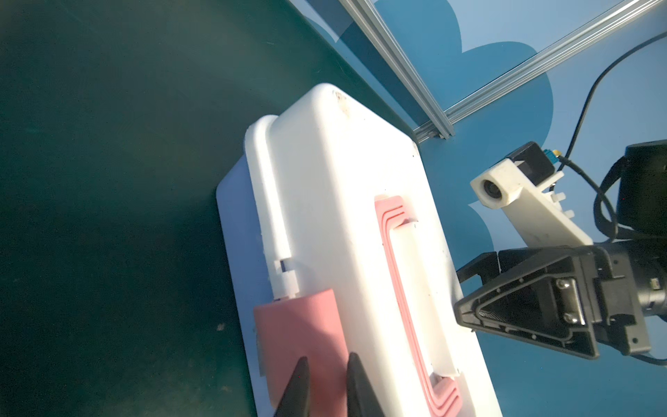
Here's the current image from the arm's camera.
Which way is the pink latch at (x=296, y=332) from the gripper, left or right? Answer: left
